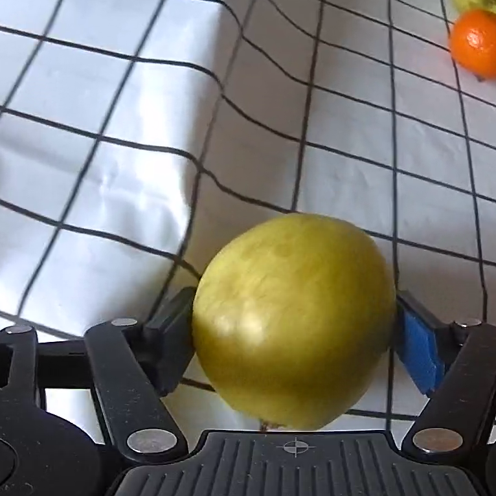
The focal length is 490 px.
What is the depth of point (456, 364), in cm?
8.1
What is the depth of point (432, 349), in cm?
10.3
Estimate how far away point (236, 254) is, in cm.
12.1
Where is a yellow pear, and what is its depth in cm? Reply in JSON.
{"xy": [294, 306], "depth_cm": 11.0}
